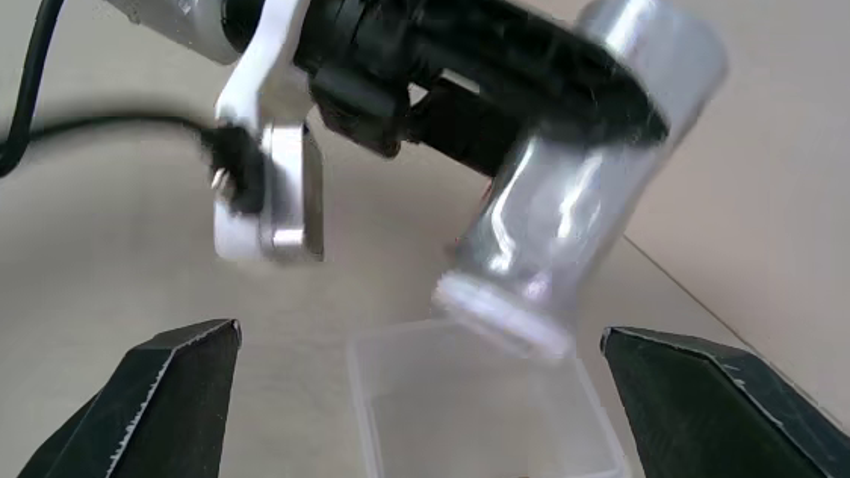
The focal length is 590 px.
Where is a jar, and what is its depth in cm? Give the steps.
Position in the image: (583, 182)
Edge pixels: (526, 140), (637, 200)
Apparent span = sqrt((637 - 526)^2 + (200 - 140)^2) = 126 px
Physical span ≈ 3.7 cm
Distance = focal length * physical span / apparent span = 590 * 3.7 / 126 = 17.3 cm
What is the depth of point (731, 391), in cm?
7.0
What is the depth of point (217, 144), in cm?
16.0
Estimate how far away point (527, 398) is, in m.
0.27
